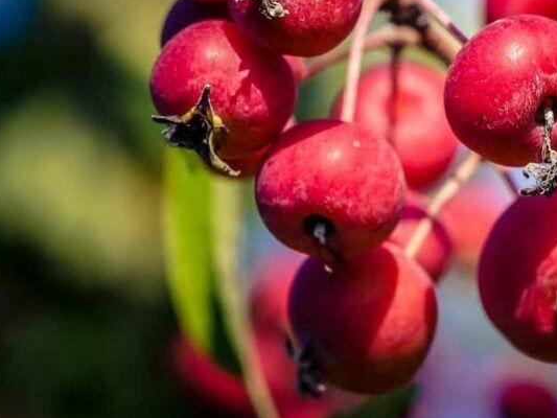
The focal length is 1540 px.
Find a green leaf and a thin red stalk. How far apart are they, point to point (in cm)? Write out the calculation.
Green leaf: at (195, 249), depth: about 23.0 cm
Thin red stalk: at (358, 44), depth: about 18.3 cm
Difference in the image plane: about 3.8 cm
Depth difference = 23.0 - 18.3 = 4.7 cm
Distance = sqrt(difference in the image plane^2 + depth difference^2) = sqrt(3.8^2 + 4.7^2) = 6.0 cm
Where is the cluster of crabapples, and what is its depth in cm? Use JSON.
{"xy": [485, 108], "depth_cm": 16.4}
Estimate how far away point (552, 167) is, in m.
0.16
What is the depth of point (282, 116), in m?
0.17
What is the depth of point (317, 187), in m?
0.17
